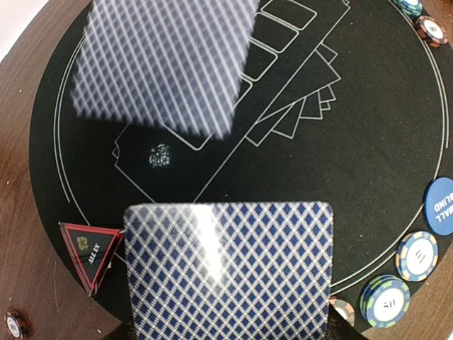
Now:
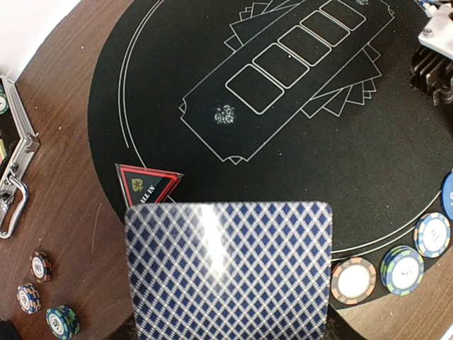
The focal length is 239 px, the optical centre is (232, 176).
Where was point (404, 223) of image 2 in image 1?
[383, 250]
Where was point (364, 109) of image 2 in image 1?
[323, 124]
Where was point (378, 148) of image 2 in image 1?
[343, 169]
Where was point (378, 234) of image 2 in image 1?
[353, 268]
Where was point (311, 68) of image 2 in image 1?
[254, 83]
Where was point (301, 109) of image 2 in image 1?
[246, 136]
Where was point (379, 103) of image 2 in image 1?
[341, 113]
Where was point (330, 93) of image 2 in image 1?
[280, 111]
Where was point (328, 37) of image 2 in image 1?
[273, 42]
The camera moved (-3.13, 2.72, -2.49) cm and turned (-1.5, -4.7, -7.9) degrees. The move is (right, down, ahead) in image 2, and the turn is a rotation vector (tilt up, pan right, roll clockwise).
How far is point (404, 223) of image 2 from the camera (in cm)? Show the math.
Match in image 1: (383, 250)
Lens distortion: too large to triangulate
Depth ≈ 16.5 cm
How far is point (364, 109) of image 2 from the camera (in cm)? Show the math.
Match in image 1: (323, 124)
Lens distortion: too large to triangulate
Depth ≈ 18.4 cm
